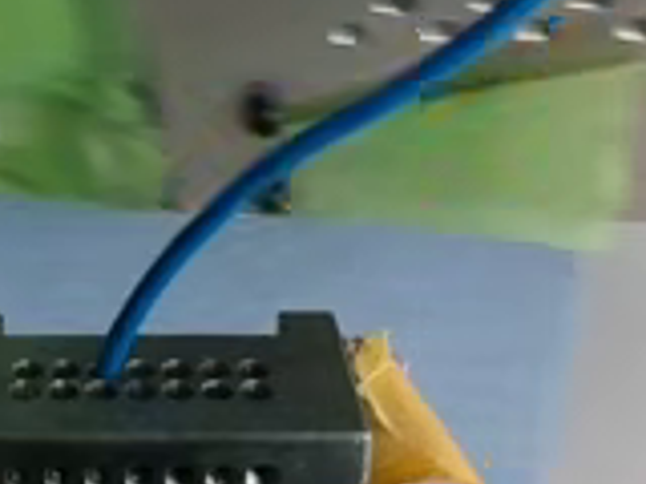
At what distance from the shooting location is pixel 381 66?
28.6cm

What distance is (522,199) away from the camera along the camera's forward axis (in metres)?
0.314

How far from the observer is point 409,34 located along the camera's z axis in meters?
0.278

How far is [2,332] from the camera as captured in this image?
0.126 metres

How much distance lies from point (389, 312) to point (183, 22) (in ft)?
0.553

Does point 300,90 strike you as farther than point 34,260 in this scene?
No

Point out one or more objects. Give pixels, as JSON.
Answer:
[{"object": "blue cable", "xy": [470, 38]}]

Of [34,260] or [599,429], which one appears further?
[599,429]

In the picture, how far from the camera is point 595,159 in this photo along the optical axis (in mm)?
309

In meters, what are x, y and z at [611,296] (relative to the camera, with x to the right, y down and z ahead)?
(0.091, 0.017, 0.415)

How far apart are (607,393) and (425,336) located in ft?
0.253

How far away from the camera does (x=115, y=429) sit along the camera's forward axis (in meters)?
0.110

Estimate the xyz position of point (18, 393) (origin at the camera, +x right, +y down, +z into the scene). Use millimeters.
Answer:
(-30, 15, 116)

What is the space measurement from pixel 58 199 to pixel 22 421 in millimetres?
226

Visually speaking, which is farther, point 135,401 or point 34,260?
point 34,260

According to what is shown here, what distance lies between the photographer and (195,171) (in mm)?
314

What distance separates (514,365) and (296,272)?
0.317 ft

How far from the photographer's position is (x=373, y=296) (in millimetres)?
408
